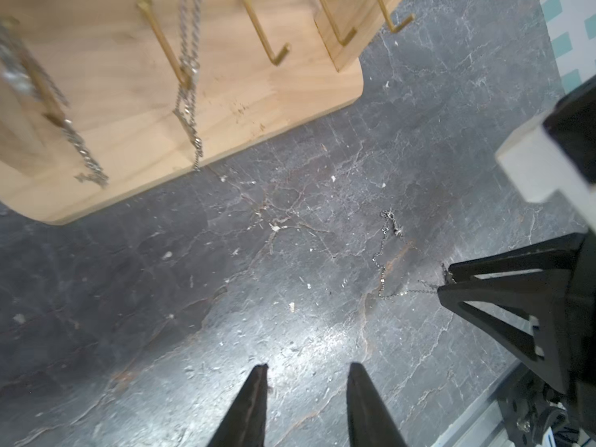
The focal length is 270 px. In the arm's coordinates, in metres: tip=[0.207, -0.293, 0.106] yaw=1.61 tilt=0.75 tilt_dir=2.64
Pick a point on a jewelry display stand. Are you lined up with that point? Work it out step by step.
Jewelry display stand: at (135, 137)
Going straight down, the gripper lands at: (245, 335)
Gap right in the image ≈ -0.070 m
Gap up in the image ≈ 0.110 m
Image right, in the arm's axes = (cos(yaw), sin(yaw)) = (cos(1.61), sin(1.61)) = (-0.039, 0.999)
Image up, in the arm's axes = (-sin(yaw), cos(yaw)) = (-0.999, -0.039)
Move = gap right × image right + gap up × image up = -0.070 × (-0.039, 0.999) + 0.110 × (-0.999, -0.039) = (-0.107, -0.074) m
New position = tip + move = (0.207, -0.293) + (-0.107, -0.074) = (0.100, -0.367) m
Distance to move = √((-0.107)² + (-0.074)²) = 0.130 m
Lined up (within 0.02 m)? 0.130 ≥ 0.02, so no
